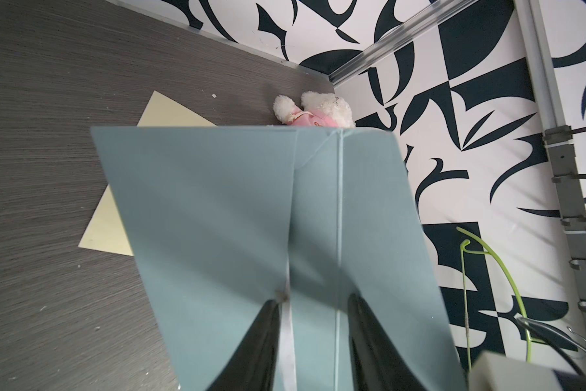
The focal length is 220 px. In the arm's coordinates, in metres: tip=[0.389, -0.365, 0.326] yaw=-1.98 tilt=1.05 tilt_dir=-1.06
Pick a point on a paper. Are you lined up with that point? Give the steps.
Paper: at (104, 237)
Spot straight below the gripper: (306, 310)
Offset right in the picture: about -0.057 m
Offset up in the picture: about 0.045 m
Picture right, in the arm's axes = (cos(yaw), sin(yaw)) = (cos(-1.98), sin(-1.98)) = (-0.398, -0.917)
Picture up, in the arm's axes = (-sin(yaw), cos(yaw)) = (0.917, -0.398)
Move = offset right * picture right + offset up * picture up = -0.057 * (-0.398, -0.917) + 0.045 * (0.917, -0.398) = (0.064, 0.034) m
Target = tip + move = (0.389, -0.365) + (0.064, 0.034) = (0.453, -0.331) m
Distance to move = sqrt(0.064^2 + 0.034^2) = 0.072 m
Lined up (within 0.02 m)? 0.072 >= 0.02, so no
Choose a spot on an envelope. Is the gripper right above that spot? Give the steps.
Envelope: at (313, 180)
Spot straight below the gripper: (306, 310)
Offset right in the picture: about -0.020 m (measured in the arm's xy plane; from this camera angle, the point appears right of the landing spot)
Offset up in the picture: about 0.047 m
Picture right, in the arm's axes = (cos(yaw), sin(yaw)) = (cos(-1.98), sin(-1.98)) = (-0.398, -0.917)
Picture up, in the arm's axes = (-sin(yaw), cos(yaw)) = (0.917, -0.398)
Move = offset right * picture right + offset up * picture up = -0.020 * (-0.398, -0.917) + 0.047 * (0.917, -0.398) = (0.051, 0.000) m
Target = tip + move = (0.389, -0.365) + (0.051, 0.000) = (0.440, -0.365) m
Distance to move = sqrt(0.051^2 + 0.000^2) = 0.051 m
Lined up (within 0.02 m)? 0.051 >= 0.02, so no
